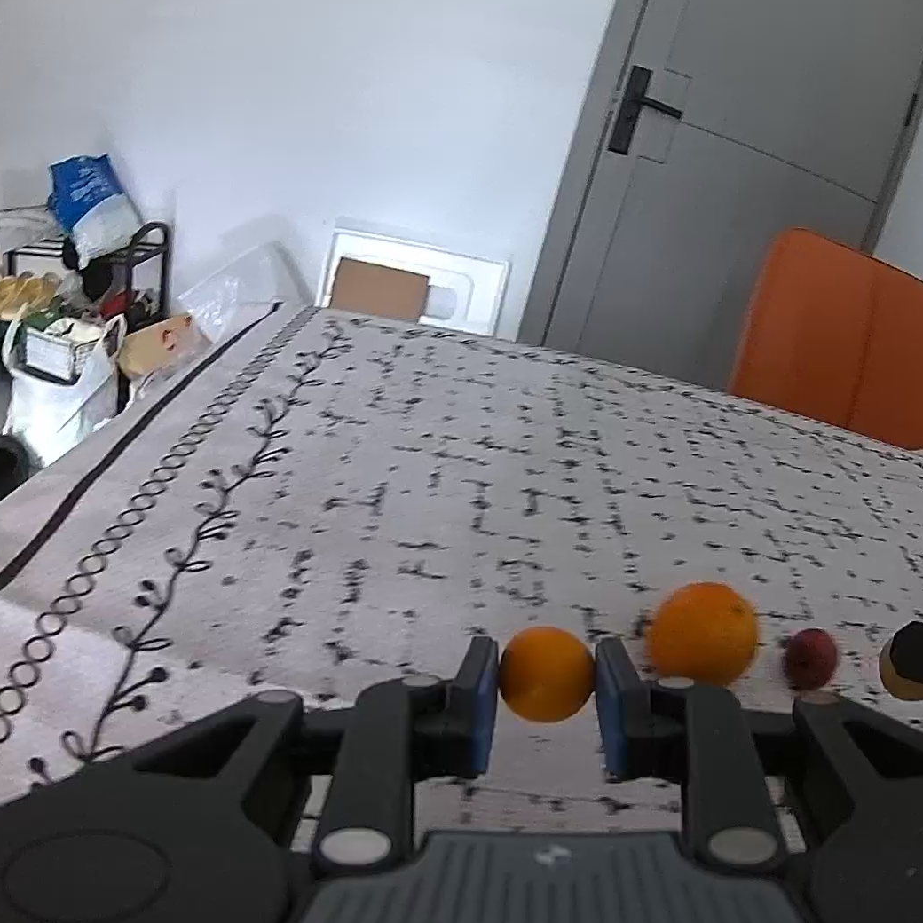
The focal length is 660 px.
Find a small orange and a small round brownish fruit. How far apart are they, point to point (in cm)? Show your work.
Small orange: pixel (701, 635), depth ≈ 22.4 cm
Small round brownish fruit: pixel (909, 687), depth ≈ 16.9 cm
Difference across the image ≈ 5.3 cm
Depth difference = 22.4 - 16.9 = 5.5 cm
Straight-line distance = √(difference across the image² + depth difference²) = √(5.3² + 5.5²) = 7.6 cm
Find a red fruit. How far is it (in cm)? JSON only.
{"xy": [810, 658], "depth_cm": 24.5}
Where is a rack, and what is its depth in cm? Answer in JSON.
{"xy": [149, 246], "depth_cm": 143.0}
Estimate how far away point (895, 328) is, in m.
0.812
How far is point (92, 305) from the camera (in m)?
1.397
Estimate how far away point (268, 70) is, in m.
1.296
